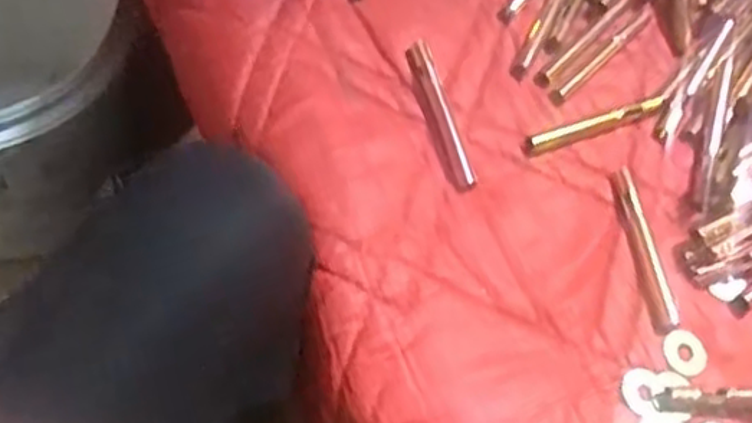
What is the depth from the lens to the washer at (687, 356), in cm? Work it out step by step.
Edges: (684, 329), (684, 377)
Actual size parallel to the image plane ≈ 2.3 cm
Size in the image = 377 - 329 = 48 px
Focal length ≈ 840 px
Distance = focal length × actual size / size in the image = 840 × 2.3 / 48 = 40.2 cm
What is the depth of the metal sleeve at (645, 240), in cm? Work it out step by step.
Edges: (618, 170), (670, 332)
Actual size parallel to the image plane ≈ 8.7 cm
Size in the image = √((670 - 618)² + (332 - 170)²) = 170 px
Distance = focal length × actual size / size in the image = 840 × 8.7 / 170 = 43.0 cm
